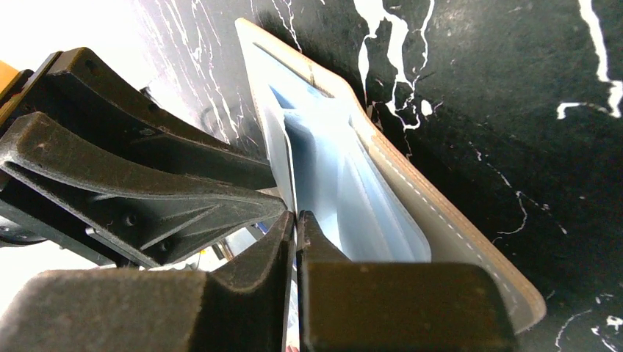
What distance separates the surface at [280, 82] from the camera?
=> The estimated depth of the surface at [280, 82] from the camera is 13.2 centimeters.
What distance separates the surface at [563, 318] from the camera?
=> The estimated depth of the surface at [563, 318] from the camera is 9.2 centimeters.
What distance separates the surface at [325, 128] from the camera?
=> The estimated depth of the surface at [325, 128] from the camera is 12.1 centimeters.
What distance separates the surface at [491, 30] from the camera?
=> The estimated depth of the surface at [491, 30] from the camera is 7.0 centimeters.
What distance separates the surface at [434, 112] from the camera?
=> The estimated depth of the surface at [434, 112] from the camera is 9.3 centimeters.
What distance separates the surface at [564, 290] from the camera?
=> The estimated depth of the surface at [564, 290] from the camera is 8.7 centimeters.
